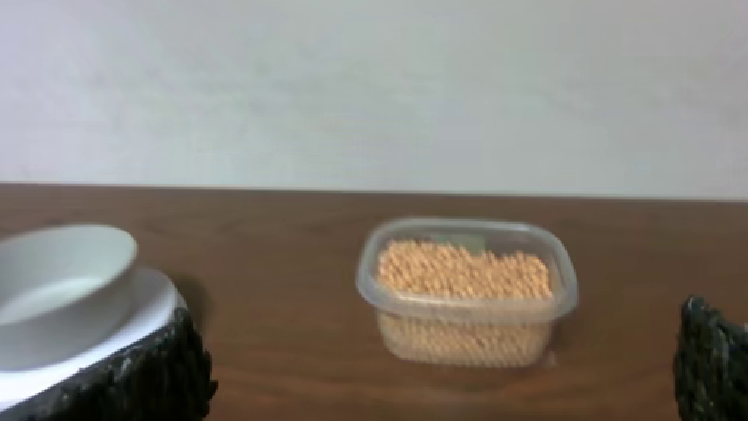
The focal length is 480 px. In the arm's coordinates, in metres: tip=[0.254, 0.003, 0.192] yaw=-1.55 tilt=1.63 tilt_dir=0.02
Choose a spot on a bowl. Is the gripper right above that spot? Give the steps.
Bowl: at (50, 287)
Spot straight below the gripper: below the picture
Offset right in the picture ≈ -0.298 m
Offset up in the picture ≈ 0.238 m
Picture right, in the arm's axes = (cos(yaw), sin(yaw)) = (cos(-1.55), sin(-1.55)) = (0.021, -1.000)
Picture up, in the arm's axes = (-sin(yaw), cos(yaw)) = (1.000, 0.021)
Move = offset right · picture right + offset up · picture up = -0.298 · (0.021, -1.000) + 0.238 · (1.000, 0.021) = (0.232, 0.303) m
Goal = tip + move = (0.254, 0.003) + (0.232, 0.303) = (0.486, 0.306) m
Distance to move = √(0.232² + 0.303²) = 0.382 m
Lined up (within 0.02 m)? 0.382 ≥ 0.02, so no
